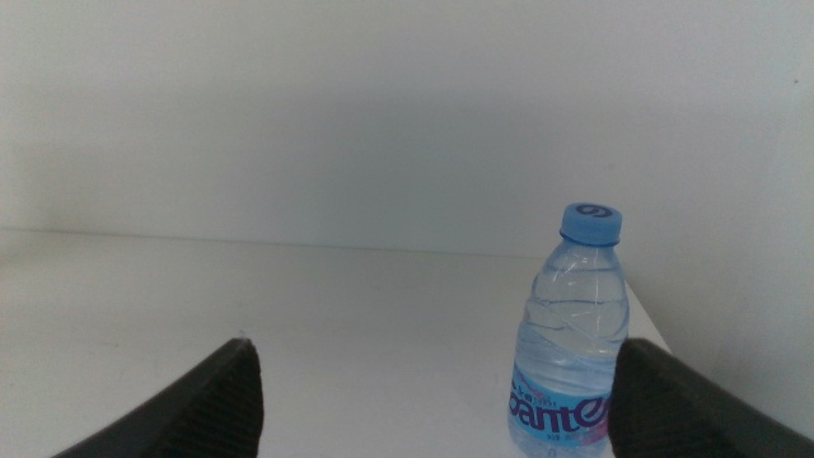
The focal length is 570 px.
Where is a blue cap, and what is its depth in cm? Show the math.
Pixel: (592, 222)
Edge pixels: (563, 220), (619, 229)
Size in the image = √((619 - 563)² + (229 - 220)²) = 57 px
Actual size ≈ 3.0 cm
Distance from the camera = focal length · actual size / size in the image = 570 · 3.0 / 57 = 30.0 cm
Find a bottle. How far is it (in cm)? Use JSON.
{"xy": [572, 332], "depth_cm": 32.7}
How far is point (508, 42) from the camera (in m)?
0.563
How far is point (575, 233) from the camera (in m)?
0.314
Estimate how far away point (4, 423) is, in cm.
37.2
